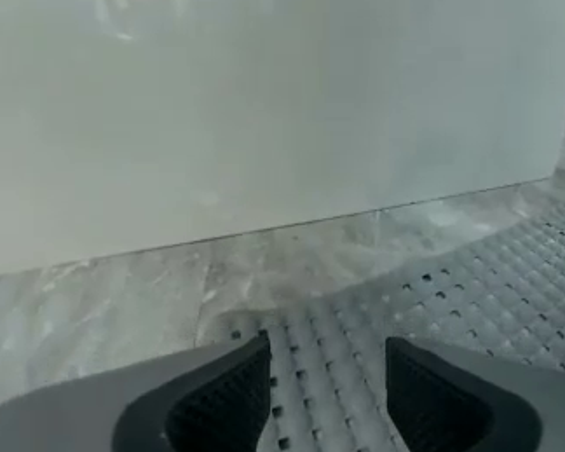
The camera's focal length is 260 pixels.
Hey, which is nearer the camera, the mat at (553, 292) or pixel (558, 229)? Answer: the mat at (553, 292)
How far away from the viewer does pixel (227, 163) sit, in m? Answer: 0.36 m
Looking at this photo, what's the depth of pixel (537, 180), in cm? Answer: 37 cm
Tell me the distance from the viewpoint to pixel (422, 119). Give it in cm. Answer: 33 cm
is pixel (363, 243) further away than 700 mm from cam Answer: no
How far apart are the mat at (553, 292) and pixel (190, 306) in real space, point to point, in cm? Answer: 43 cm
